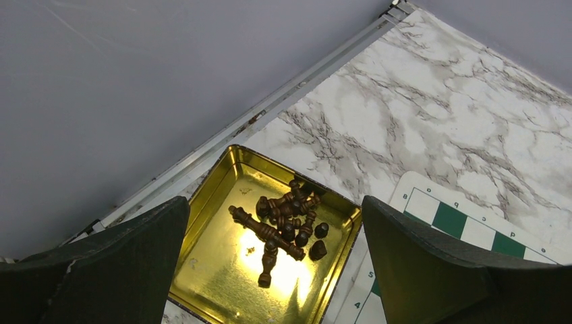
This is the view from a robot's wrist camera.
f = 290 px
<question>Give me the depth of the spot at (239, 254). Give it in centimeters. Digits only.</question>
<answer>32.8</answer>
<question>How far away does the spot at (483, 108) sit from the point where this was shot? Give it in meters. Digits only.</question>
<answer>0.449</answer>
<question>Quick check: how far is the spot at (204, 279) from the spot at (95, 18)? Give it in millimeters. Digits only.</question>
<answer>258</answer>
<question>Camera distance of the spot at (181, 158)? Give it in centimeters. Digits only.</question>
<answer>41.1</answer>
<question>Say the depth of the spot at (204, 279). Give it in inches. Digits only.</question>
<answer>12.4</answer>
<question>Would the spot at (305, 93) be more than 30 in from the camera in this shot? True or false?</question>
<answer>false</answer>
